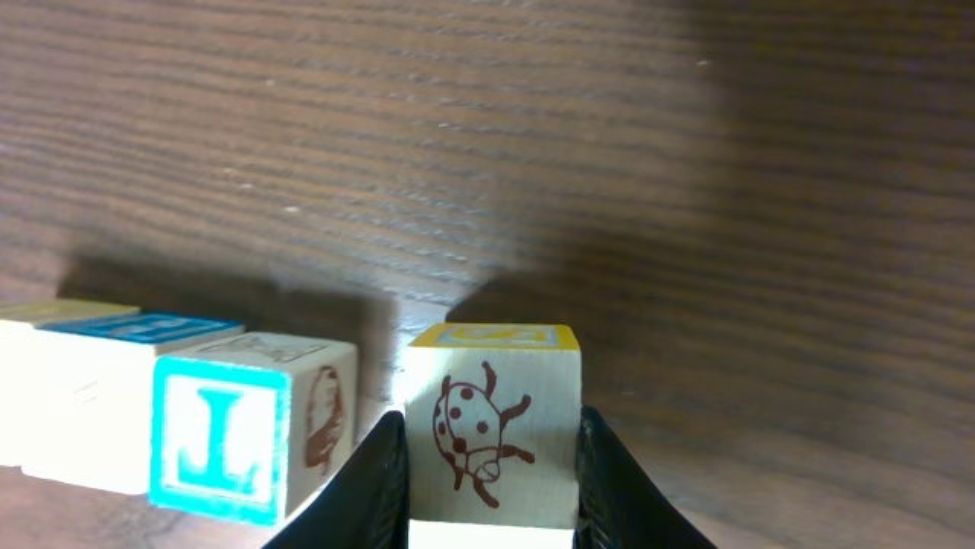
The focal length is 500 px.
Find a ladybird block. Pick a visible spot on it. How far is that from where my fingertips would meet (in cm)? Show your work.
Where the fingertips would meet: pixel (481, 454), depth ≈ 9.5 cm
Ladybird block: pixel (495, 398), depth ≈ 8.4 cm
Forward = object depth - fingertip depth = 8.4 - 9.5 = -1.1 cm
Right of the fingertips ≈ 0.2 cm
Down from the fingertips ≈ -1.3 cm
Straight-line distance = √(forward² + right² + down²) = √((-1.1)² + 0.2² + (-1.3)²) = 1.7 cm
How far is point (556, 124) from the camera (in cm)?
11.0
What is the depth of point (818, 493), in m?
0.102
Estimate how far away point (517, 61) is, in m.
0.111
